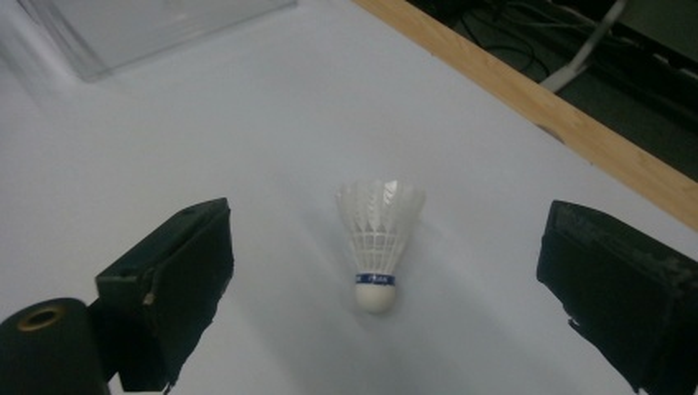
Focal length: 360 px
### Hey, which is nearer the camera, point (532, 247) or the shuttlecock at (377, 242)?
the shuttlecock at (377, 242)

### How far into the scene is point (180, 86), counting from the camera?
33.0 cm

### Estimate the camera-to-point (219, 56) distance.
36.0 cm

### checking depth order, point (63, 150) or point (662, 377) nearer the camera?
point (662, 377)

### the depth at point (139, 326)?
5.9 cm

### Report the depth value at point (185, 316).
6.8 cm

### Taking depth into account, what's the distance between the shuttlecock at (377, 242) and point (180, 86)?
24.2 cm

